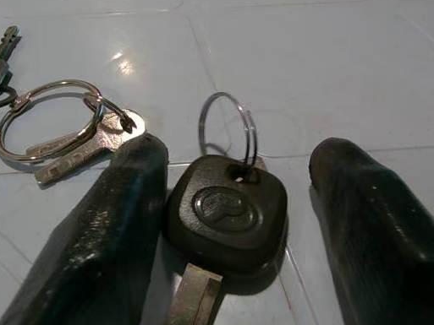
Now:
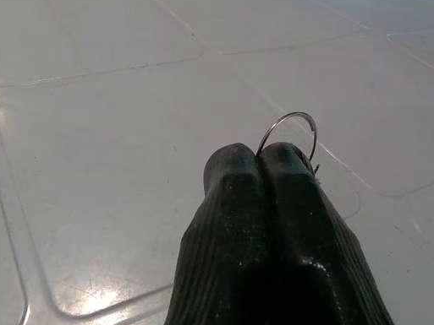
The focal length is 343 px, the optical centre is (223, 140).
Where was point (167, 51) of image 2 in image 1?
out of view
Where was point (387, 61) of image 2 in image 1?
out of view
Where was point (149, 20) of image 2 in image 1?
out of view
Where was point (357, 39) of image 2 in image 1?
out of view
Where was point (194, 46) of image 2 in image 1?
out of view
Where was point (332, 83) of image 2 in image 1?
out of view
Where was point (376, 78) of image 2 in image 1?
out of view
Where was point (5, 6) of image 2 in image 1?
out of view
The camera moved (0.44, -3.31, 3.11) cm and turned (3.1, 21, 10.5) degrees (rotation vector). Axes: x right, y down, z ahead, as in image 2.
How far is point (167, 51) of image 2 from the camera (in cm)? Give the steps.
Match in image 1: out of view, so can't triangulate
Depth ≈ 19.0 cm
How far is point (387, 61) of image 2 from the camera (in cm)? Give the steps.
Match in image 1: out of view, so can't triangulate
Depth ≈ 21.9 cm
